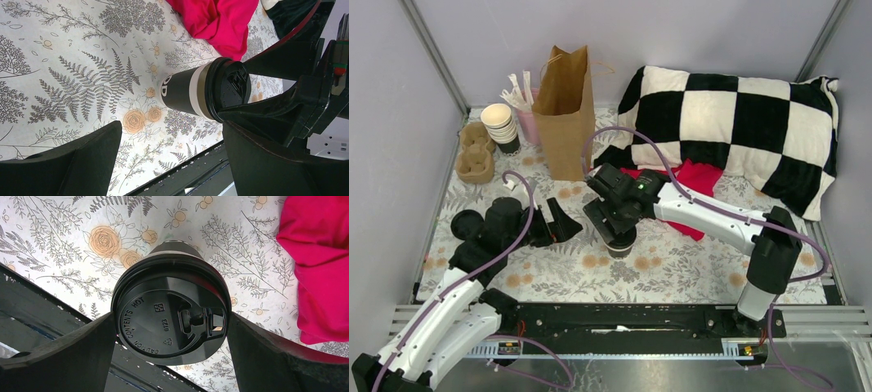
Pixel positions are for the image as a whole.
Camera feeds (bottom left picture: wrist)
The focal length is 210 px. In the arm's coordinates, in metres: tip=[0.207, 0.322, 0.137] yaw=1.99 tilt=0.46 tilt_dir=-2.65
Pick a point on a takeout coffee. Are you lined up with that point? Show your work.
Takeout coffee: pixel (159, 312)
Spot straight below the gripper: (170, 315)
Offset right in the picture ≈ -0.008 m
Offset up in the picture ≈ 0.008 m
Picture right, in the arm's axes = (cos(yaw), sin(yaw)) = (cos(1.99), sin(1.99)) = (-0.407, 0.913)
Picture up, in the arm's axes = (-sin(yaw), cos(yaw)) = (-0.913, -0.407)
Move = offset right × picture right + offset up × picture up = -0.008 × (-0.407, 0.913) + 0.008 × (-0.913, -0.407) = (-0.004, -0.011) m
Target = tip + move = (0.207, 0.322) + (-0.004, -0.011) = (0.203, 0.311) m
Distance to move = √((-0.004)² + (-0.011)²) = 0.012 m
Lined up (within 0.02 m)? 0.012 < 0.02, so yes
